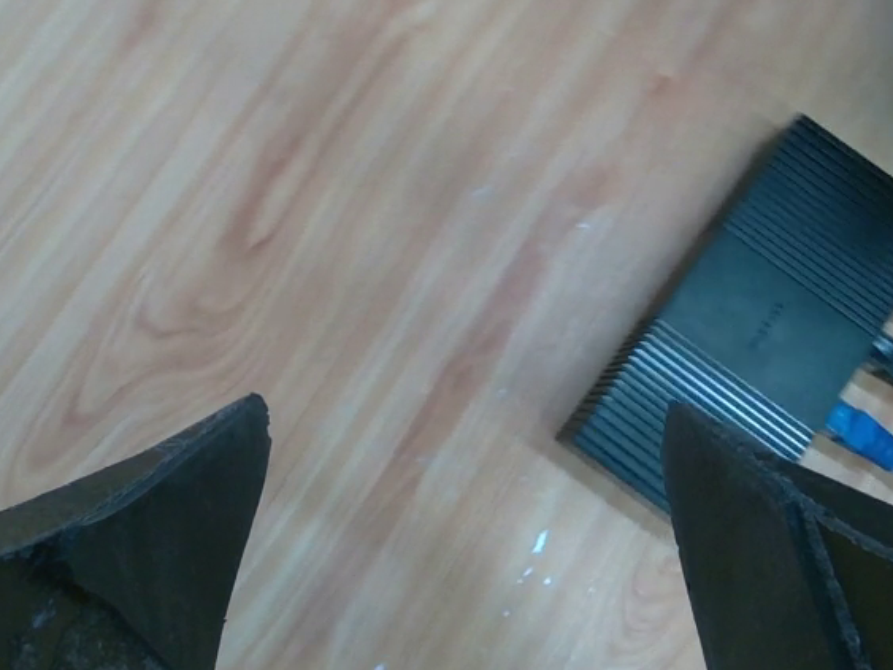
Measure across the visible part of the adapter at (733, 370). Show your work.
Real size ≈ 13.8 cm
Edges: (642, 496), (880, 170)
Apparent size = sqrt((880 - 642)^2 + (496 - 170)^2) = 404 px
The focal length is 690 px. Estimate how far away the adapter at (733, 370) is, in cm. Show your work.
Depth = focal length * real size / apparent size = 690 * 13.8 / 404 = 23.6 cm
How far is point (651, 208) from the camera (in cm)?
25.6
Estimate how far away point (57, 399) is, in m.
0.241
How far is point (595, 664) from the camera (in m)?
0.237
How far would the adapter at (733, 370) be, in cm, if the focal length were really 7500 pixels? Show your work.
Depth = focal length * real size / apparent size = 7500 * 13.8 / 404 = 256.2 cm
